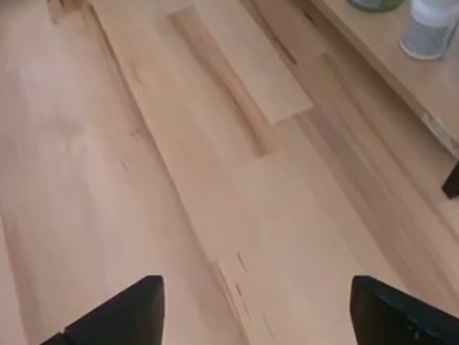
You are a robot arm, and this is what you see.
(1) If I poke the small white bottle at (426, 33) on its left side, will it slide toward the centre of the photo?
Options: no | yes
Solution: no
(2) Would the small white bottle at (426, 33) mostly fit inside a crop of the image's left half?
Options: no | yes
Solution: no
